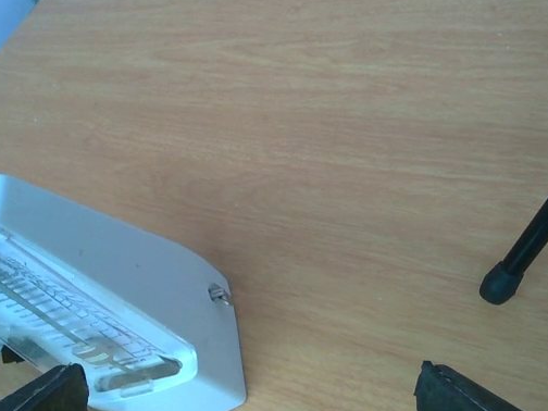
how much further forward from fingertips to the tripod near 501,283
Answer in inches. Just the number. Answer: 5.8
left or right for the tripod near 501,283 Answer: right
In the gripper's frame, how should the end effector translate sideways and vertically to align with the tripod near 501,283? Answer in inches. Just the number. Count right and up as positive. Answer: [5.9, -2.5]
